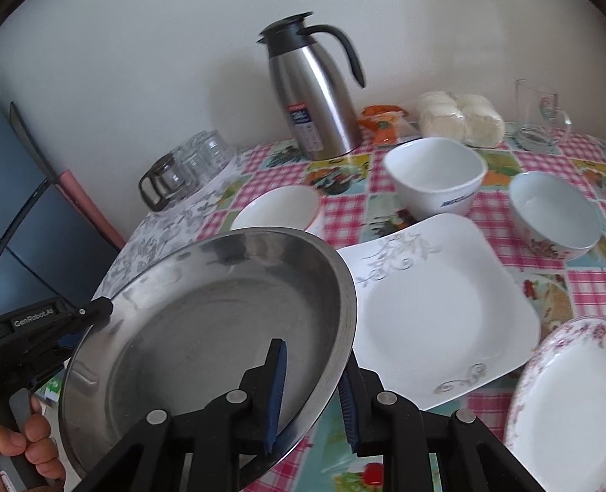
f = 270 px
Need depth of pixel (191, 420) from the camera. Roughly is fine.
Approximately 65 millimetres.
Could you work out the distance between pixel (244, 227) and pixel (421, 420)? Roughly is fine.
Approximately 295 millimetres.
For the log: distance between pixel (403, 321) and pixel (191, 420)? Roughly is fine.
Approximately 192 millimetres.
What's the depth to pixel (244, 227)? Roughly is fine.
Approximately 323 millimetres.
Find the depth of pixel (358, 144). Roughly is fine.
Approximately 468 millimetres.
Tell me the distance from the camera to pixel (356, 208). Roughly is fine.
Approximately 345 millimetres.
What's the camera depth reading for pixel (421, 420)? Roughly is fine.
Approximately 58 millimetres.
